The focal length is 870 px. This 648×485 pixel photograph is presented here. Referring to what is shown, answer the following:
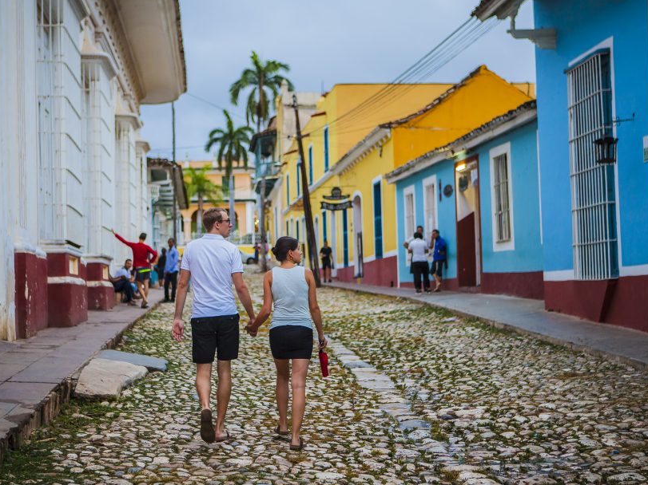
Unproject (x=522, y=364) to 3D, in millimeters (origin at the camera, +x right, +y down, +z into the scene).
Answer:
(1955, 1203, 8665)

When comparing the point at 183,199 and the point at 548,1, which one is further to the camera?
the point at 183,199

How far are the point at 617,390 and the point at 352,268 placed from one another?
2441 cm

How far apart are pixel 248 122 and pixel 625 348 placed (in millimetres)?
48433

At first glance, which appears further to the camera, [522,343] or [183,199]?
[183,199]

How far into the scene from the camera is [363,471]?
17.4ft

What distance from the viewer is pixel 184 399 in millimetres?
7491

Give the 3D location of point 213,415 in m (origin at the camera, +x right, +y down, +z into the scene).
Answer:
(-0.87, 1.36, 6.84)

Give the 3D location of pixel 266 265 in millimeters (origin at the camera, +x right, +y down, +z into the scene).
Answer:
(-3204, 1269, 48431)

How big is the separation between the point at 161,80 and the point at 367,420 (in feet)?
56.4

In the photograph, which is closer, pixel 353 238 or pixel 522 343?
pixel 522 343

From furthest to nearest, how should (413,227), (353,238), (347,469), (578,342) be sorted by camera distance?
(353,238) > (413,227) > (578,342) > (347,469)

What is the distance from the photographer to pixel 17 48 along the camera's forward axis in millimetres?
9418

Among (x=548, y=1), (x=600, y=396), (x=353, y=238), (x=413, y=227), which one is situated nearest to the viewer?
(x=600, y=396)

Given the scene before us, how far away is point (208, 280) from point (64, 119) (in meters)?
5.86

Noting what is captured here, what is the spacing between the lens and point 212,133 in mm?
58851

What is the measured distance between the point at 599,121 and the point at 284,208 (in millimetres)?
38453

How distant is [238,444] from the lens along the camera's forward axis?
596cm

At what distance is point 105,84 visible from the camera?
49.2ft

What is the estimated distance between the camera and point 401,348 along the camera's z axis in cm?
1077

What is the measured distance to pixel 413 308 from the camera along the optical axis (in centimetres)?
1559

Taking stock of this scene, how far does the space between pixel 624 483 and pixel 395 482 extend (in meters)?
1.26

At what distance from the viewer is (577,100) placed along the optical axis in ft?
37.3
